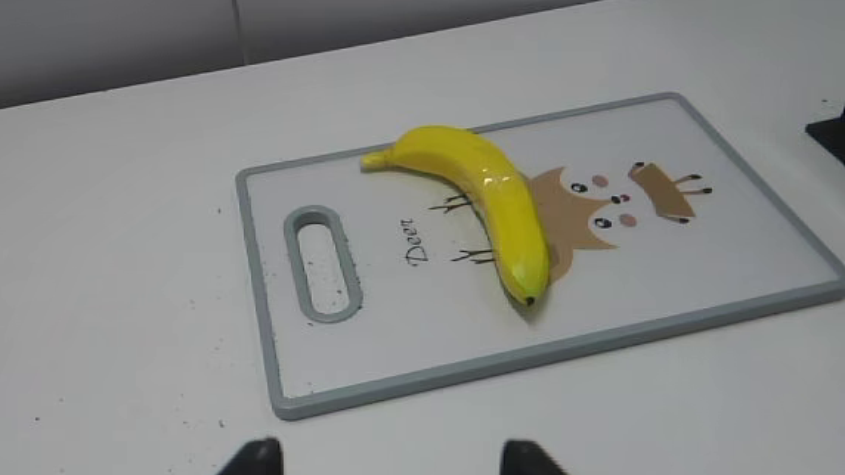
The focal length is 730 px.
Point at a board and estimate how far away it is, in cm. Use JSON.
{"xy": [344, 397], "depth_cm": 40.2}
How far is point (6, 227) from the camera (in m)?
0.52
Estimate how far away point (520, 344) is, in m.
0.42
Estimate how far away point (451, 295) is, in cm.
44.9
